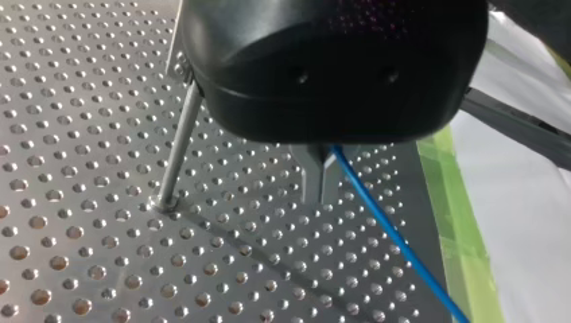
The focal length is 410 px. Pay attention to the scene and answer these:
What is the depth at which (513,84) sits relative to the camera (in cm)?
66.6

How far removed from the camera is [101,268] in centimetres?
23.2

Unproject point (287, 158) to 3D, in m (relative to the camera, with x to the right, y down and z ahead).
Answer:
(-0.002, -0.014, 0.348)

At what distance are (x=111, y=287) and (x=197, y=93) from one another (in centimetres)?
11.8

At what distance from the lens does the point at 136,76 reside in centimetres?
33.6

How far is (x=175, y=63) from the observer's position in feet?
0.631

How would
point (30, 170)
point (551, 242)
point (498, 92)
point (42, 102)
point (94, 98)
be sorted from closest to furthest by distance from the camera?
point (30, 170)
point (42, 102)
point (94, 98)
point (551, 242)
point (498, 92)

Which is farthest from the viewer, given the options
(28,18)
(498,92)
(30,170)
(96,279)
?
(498,92)

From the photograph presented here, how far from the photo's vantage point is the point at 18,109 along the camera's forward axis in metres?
0.274

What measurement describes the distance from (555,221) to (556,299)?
4.59 inches

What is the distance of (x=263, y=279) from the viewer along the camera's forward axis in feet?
0.874

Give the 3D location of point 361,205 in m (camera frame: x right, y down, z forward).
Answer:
(0.060, 0.026, 0.344)

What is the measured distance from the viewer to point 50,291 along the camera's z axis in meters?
0.214

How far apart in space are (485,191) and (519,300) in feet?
0.407

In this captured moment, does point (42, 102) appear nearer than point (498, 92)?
Yes

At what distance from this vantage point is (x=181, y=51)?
7.40 inches

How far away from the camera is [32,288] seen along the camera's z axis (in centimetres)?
21.2

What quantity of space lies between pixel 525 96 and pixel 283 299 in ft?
1.911

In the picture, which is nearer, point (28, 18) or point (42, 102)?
point (42, 102)

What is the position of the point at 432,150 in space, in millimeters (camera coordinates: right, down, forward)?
(154, -26, 441)

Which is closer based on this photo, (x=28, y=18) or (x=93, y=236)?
(x=93, y=236)

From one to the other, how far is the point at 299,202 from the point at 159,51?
0.613 ft

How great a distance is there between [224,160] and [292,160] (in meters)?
0.061
